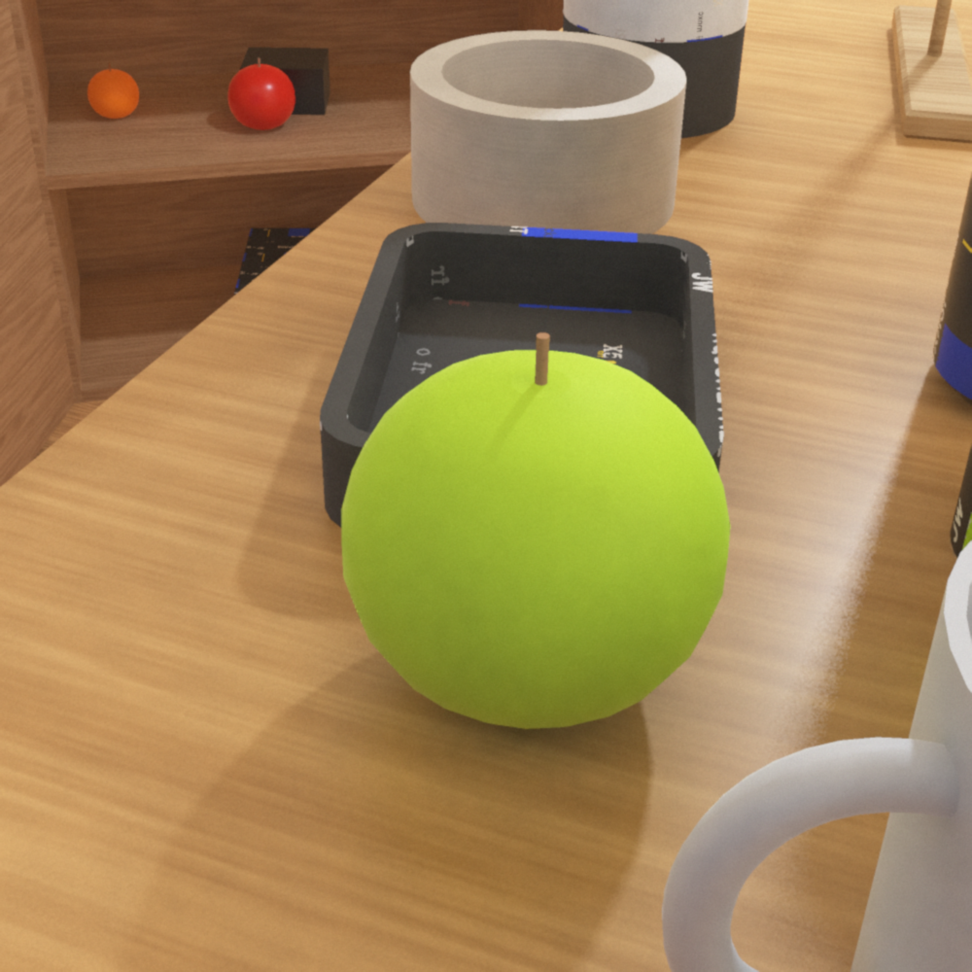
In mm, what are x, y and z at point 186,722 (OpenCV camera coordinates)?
(-64, 50, 305)

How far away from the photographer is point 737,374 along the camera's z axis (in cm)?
43.2

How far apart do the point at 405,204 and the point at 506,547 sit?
298 mm

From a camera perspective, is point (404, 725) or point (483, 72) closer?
point (404, 725)

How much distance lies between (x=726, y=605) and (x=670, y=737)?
48mm

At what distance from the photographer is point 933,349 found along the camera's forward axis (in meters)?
0.432

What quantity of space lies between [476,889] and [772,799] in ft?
0.310

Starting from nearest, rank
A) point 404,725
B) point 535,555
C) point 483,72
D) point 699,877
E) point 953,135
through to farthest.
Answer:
1. point 699,877
2. point 535,555
3. point 404,725
4. point 483,72
5. point 953,135

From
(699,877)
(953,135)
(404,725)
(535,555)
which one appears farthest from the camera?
(953,135)

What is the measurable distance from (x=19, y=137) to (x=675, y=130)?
1.201 m

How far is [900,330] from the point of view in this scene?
0.457 meters

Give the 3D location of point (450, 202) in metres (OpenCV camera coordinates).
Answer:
(-0.012, -0.099, 0.503)

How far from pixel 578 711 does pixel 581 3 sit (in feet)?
1.260

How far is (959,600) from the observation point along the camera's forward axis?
0.660 ft

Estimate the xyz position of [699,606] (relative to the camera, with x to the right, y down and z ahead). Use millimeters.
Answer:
(41, 23, 278)

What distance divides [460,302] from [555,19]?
1412mm

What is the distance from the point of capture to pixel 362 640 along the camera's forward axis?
1.076 feet

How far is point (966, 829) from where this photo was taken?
0.190 meters

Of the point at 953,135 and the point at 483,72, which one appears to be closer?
the point at 483,72

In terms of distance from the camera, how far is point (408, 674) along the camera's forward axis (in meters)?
0.284

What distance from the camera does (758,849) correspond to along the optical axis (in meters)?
0.192

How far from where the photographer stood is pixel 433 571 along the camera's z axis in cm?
26.5

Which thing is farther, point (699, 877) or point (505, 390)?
point (505, 390)
